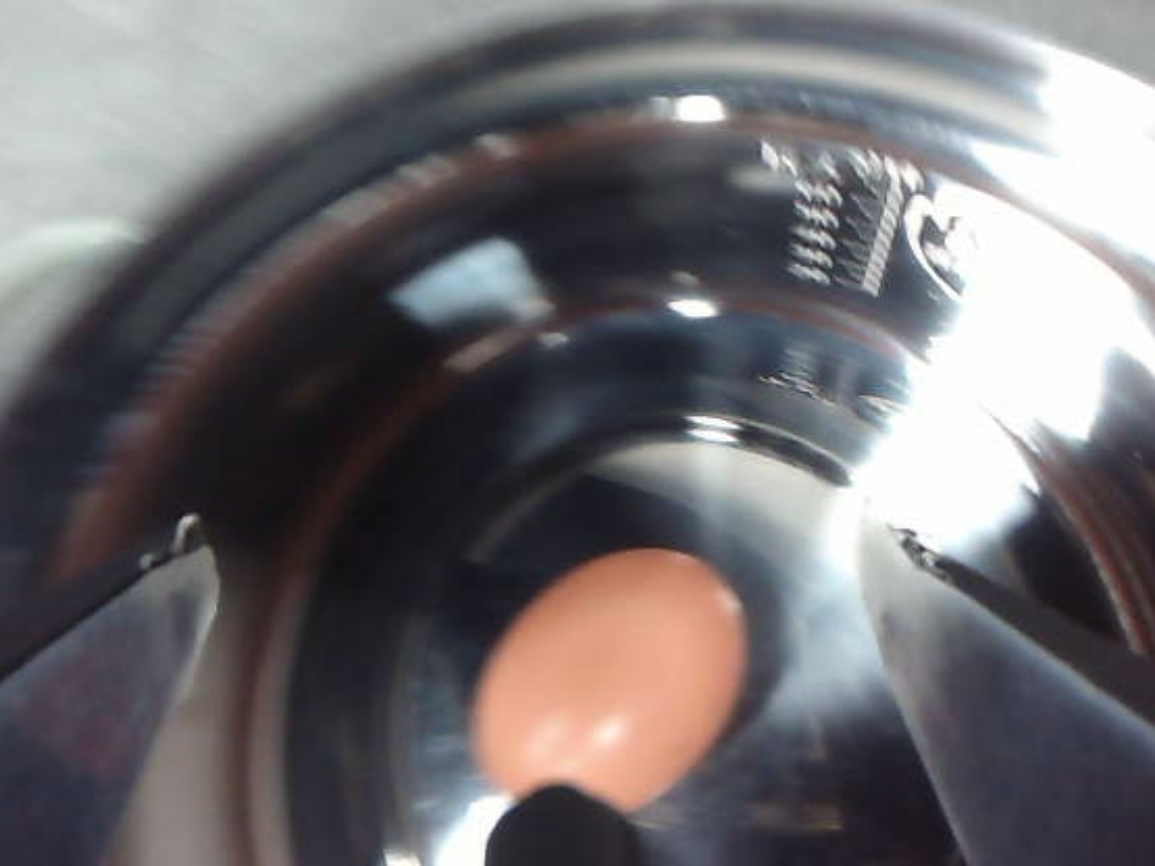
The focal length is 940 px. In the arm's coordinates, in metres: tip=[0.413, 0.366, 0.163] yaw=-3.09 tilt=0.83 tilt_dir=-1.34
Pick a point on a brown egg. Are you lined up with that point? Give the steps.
Brown egg: pixel (610, 675)
Where the gripper would land if lowered vertically: (589, 610)
Error right in the picture ≈ 0.003 m
Error up in the picture ≈ -0.011 m
Picture right, in the arm's axes = (cos(yaw), sin(yaw)) = (cos(-3.09), sin(-3.09)) = (-0.999, -0.052)
Picture up, in the arm's axes = (-sin(yaw), cos(yaw)) = (0.052, -0.999)
Move = error right · picture right + error up · picture up = 0.003 · (-0.999, -0.052) + (-0.011) · (0.052, -0.999) = (-0.004, 0.011) m
Goal = tip + move = (0.413, 0.366) + (-0.004, 0.011) = (0.409, 0.377) m
Length of the move = √((-0.004)² + 0.011²) = 0.012 m
Lined up (within 0.02 m)? 0.012 < 0.02, so yes
